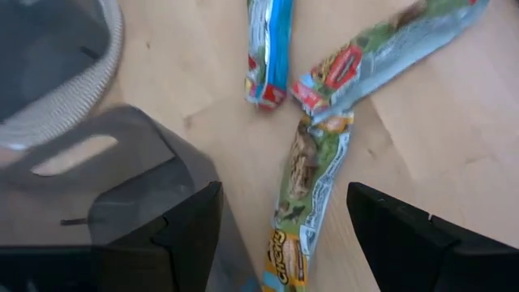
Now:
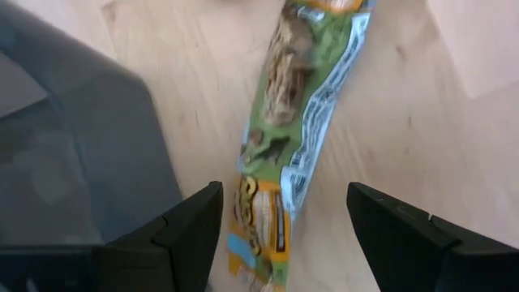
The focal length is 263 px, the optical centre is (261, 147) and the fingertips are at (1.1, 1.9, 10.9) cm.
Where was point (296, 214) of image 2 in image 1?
[310, 256]
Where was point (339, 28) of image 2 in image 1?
[332, 141]
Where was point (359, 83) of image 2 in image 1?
[347, 172]
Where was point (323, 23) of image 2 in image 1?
[322, 138]
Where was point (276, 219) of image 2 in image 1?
[297, 258]
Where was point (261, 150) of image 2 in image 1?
[287, 214]
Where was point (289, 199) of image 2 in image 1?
[305, 246]
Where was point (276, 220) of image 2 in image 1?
[297, 259]
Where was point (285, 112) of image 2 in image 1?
[302, 191]
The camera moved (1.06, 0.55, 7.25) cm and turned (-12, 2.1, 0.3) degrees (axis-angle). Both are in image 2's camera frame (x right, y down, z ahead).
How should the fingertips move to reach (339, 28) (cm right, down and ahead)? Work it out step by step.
In image 1: (332, 141)
Lens distortion: small
Without the rotation = (332, 141) rotated by (12, -2.1, -0.3) degrees = (323, 85)
Shift in y = 85 - 28 = 57 px
Pixels from centre = 85 - 147 = -62 px
Depth = (focal length · move down - pixels from centre · move ahead) / shift = (263 · 0.55 - (-62) · 7.25) / 57 = (144.65 - (-449.5)) / 57 = 594.15 / 57 = 10.4 cm
Right of the camera = (x - centre x) · depth / focal length = (339 - 261) · 10.4 / 263 = 3.1 cm
Down from the camera = (y - centre y) · depth / focal length = (28 - 147) · 10.4 / 263 = -4.7 cm
Offset = (right, down, depth) - fingertips = (3.1, -4.7, 10.4) - (1.1, 1.9, 10.9) = (2.0, -6.6, -0.5) cm
Between the fingers? no
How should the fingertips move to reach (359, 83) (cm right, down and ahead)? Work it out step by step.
In image 1: (347, 172)
Lens distortion: small
Without the rotation = (347, 172) rotated by (12, -2.1, -0.3) degrees = (337, 116)
Shift in y = 116 - 83 = 33 px
Pixels from centre = 116 - 147 = -31 px
Depth = (focal length · move down - pixels from centre · move ahead) / shift = (263 · 0.55 - (-31) · 7.25) / 33 = (144.65 - (-224.75)) / 33 = 369.4 / 33 = 11.2 cm
Right of the camera = (x - centre x) · depth / focal length = (359 - 261) · 11.2 / 263 = 4.2 cm
Down from the camera = (y - centre y) · depth / focal length = (83 - 147) · 11.2 / 263 = -2.7 cm
Offset = (right, down, depth) - fingertips = (4.2, -2.7, 11.2) - (1.1, 1.9, 10.9) = (3.1, -4.6, 0.3) cm
Between the fingers? no
